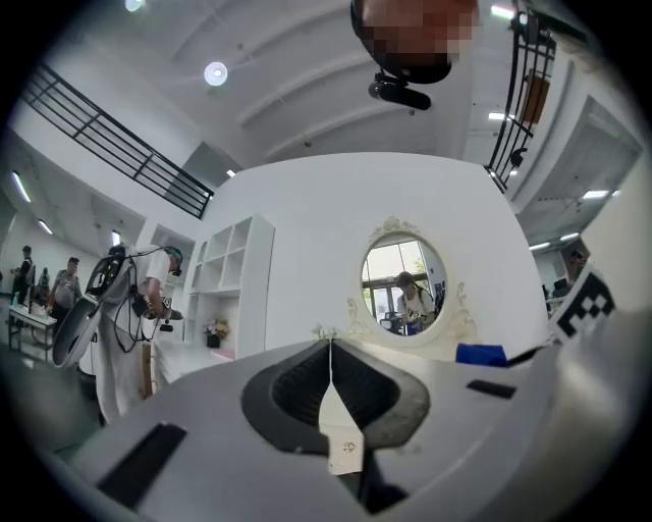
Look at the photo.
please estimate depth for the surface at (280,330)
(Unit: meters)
1.004 m
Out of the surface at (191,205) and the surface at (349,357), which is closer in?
The surface at (349,357)
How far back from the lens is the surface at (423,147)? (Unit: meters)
3.548 m
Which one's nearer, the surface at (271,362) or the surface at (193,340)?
The surface at (271,362)
